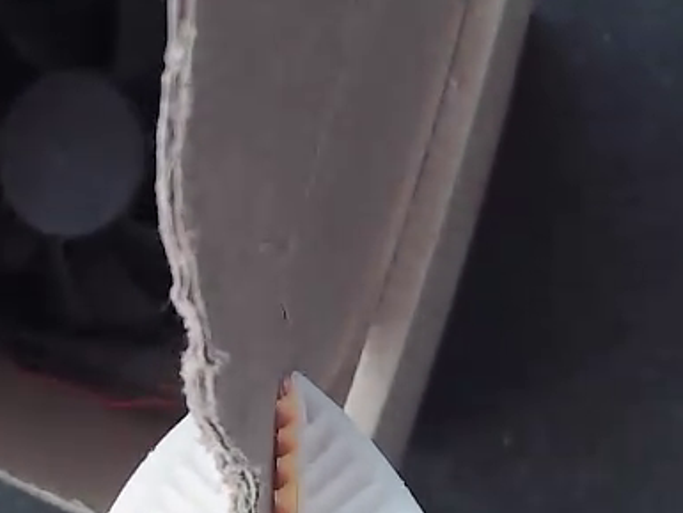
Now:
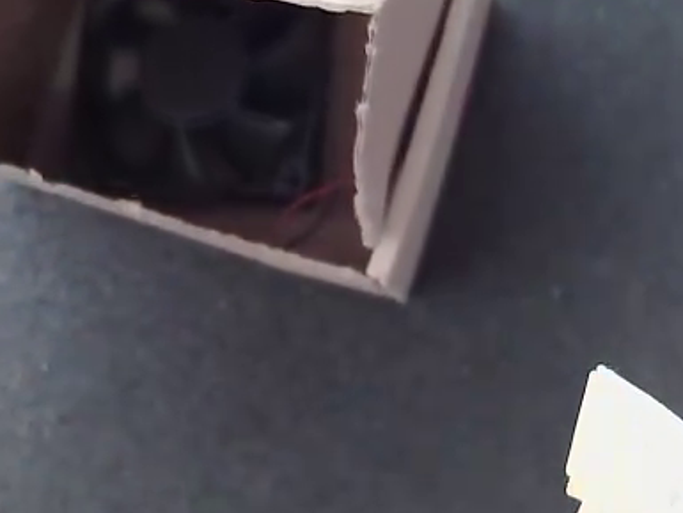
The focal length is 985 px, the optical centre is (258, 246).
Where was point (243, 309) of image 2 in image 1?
hidden
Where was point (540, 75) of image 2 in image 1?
[609, 124]
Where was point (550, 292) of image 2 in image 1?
[620, 443]
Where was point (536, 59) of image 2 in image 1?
[603, 99]
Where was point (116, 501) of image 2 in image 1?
out of view
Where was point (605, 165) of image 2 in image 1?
out of view
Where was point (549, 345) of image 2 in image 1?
[614, 511]
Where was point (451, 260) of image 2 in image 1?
[482, 404]
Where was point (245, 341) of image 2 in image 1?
out of view
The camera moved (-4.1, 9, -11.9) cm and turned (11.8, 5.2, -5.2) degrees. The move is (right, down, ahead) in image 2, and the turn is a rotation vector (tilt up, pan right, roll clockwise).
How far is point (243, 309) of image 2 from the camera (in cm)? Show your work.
Same point in image 1: hidden, so can't triangulate
Estimated depth ≈ 37.0 cm
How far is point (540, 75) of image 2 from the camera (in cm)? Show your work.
Same point in image 1: (609, 124)
Lens distortion: too large to triangulate
Estimated depth ≈ 35.6 cm
